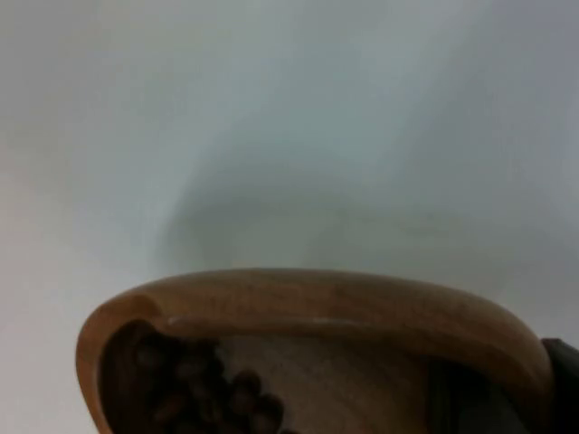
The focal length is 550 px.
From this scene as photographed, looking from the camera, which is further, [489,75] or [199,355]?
[489,75]

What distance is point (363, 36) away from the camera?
0.166 metres

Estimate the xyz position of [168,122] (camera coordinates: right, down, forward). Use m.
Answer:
(-0.037, -0.034, 0.170)

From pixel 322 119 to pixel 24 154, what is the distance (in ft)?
0.306

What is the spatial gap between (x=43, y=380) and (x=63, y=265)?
3.7cm

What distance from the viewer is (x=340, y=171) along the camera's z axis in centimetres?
16.7

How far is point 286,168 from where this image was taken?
0.552ft

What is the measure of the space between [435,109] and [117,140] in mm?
97

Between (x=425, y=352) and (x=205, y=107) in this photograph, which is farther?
(x=205, y=107)

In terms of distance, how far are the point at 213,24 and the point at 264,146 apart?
0.040 meters

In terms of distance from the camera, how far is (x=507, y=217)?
164mm

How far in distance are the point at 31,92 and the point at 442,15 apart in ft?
0.418

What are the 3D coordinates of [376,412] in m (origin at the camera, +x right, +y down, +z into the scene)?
(0.019, 0.038, 0.117)

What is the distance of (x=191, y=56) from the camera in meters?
0.169

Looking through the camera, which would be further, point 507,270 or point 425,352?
point 507,270

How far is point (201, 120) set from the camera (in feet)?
0.556

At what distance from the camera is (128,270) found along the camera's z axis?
0.566 ft

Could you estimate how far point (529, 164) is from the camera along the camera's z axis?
0.163m

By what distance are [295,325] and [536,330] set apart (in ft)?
0.325

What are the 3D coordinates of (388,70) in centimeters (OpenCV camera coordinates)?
(3.0, -4.9, 16.5)

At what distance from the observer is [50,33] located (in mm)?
172
